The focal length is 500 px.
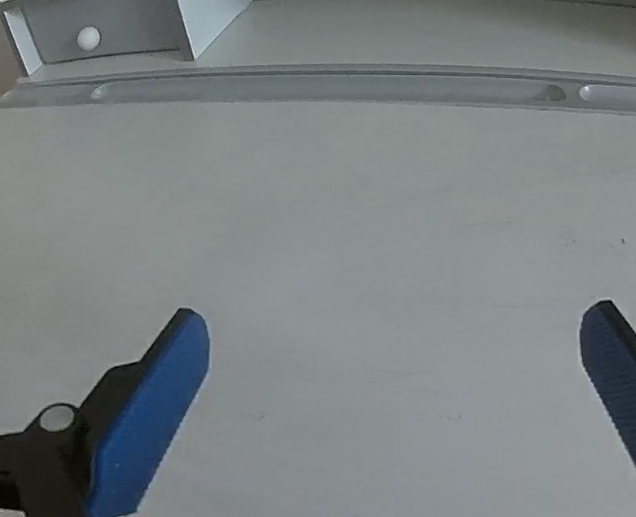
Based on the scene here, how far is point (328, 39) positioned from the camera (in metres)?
0.421

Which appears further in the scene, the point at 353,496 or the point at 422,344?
the point at 422,344

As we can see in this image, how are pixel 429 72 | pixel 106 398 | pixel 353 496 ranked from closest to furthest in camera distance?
1. pixel 106 398
2. pixel 353 496
3. pixel 429 72

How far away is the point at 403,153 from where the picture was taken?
11.91 inches

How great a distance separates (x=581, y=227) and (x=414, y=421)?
0.449ft

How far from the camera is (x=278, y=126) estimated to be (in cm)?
34.4

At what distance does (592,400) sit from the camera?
0.594 ft

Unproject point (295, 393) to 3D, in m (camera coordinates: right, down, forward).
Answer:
(-0.011, 0.059, 0.214)

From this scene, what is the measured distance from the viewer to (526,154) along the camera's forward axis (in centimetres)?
28.2

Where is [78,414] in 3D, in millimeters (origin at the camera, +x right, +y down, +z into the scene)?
(-43, 28, 78)

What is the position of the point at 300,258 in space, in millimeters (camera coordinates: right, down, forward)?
(-9, 0, 263)

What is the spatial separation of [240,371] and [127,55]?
1.317 feet

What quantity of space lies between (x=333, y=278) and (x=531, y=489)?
13.7 cm

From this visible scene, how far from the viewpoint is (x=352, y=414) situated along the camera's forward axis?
203 mm

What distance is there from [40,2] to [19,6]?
2.6 centimetres

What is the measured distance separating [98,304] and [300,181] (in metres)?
0.141

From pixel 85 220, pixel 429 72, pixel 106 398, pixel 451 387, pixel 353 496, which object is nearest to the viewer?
pixel 106 398

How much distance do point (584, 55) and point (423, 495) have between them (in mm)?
358

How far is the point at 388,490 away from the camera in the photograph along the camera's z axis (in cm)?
17.9

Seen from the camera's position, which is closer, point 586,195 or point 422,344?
point 422,344

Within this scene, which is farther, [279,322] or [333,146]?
[333,146]

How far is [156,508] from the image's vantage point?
0.188m

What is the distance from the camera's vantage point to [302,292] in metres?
0.248
